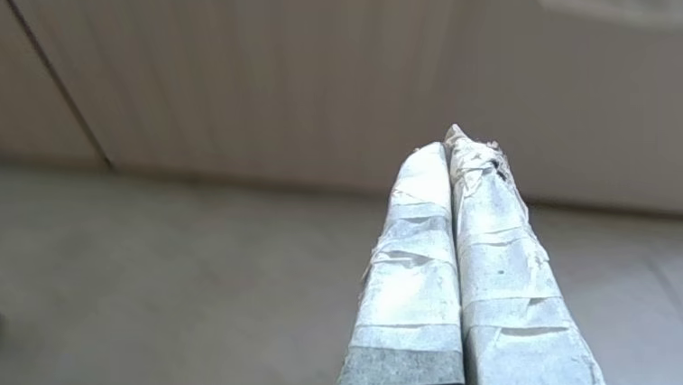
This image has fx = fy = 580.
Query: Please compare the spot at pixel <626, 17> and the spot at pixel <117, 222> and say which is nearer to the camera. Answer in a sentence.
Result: Of the spot at pixel <626, 17> and the spot at pixel <117, 222>, nearest the camera position is the spot at pixel <626, 17>.
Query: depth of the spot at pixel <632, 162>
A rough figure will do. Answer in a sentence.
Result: In camera coordinates, the spot at pixel <632, 162> has a depth of 717 mm.
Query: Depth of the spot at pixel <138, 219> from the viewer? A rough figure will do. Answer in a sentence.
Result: The range from the camera to the spot at pixel <138, 219> is 847 mm.
